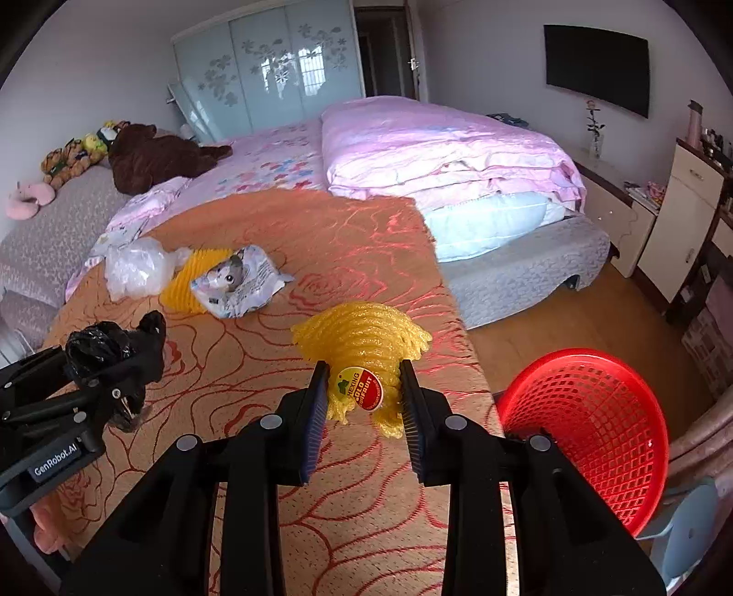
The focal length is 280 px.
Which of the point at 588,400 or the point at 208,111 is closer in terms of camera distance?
the point at 588,400

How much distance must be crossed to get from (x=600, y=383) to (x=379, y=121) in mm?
993

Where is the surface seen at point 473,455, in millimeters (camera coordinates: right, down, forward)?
(28, 39, 61)

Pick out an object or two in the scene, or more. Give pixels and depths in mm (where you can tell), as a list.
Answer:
- red mesh basket [595, 426]
- brown plush bear [155, 155]: 1072 mm
- pink duvet [434, 146]: 643 mm
- yellow foam fruit net [361, 339]
- white cabinet [678, 220]

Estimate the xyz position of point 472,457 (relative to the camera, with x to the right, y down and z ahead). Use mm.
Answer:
(27, 40, 60)

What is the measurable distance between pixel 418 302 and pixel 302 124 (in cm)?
220.4

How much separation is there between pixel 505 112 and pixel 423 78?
6.016 feet

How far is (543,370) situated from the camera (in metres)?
0.22

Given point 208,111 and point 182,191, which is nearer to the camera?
point 182,191

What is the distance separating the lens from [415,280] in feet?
0.80

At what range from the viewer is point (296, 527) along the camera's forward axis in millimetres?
115

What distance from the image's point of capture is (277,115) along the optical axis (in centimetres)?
289.3

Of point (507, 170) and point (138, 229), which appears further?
point (138, 229)

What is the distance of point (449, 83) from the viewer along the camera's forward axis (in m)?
2.67

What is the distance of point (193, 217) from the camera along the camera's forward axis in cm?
45.2

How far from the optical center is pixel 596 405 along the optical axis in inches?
8.65

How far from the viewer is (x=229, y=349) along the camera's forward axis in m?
0.21

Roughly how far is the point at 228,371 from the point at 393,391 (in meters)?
0.15
